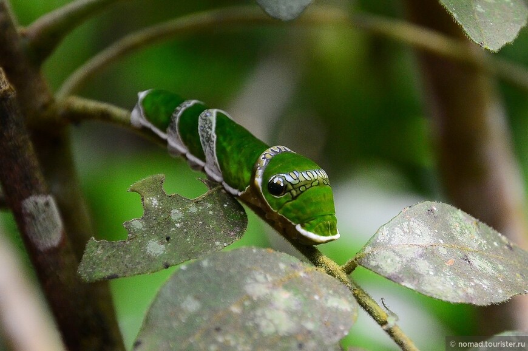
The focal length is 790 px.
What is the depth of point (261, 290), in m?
0.11
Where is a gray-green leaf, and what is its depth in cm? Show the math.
Location: (166, 232)
Opposite edges: (79, 267), (239, 204)
Size in pixels = √((239 - 79)² + (267 - 204)²) = 172 px
Real size ≈ 2.7 cm
Distance from the camera = focal length · real size / size in pixels = 790 · 2.7 / 172 = 12.4 cm
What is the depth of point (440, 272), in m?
0.12
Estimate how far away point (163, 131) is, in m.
0.18
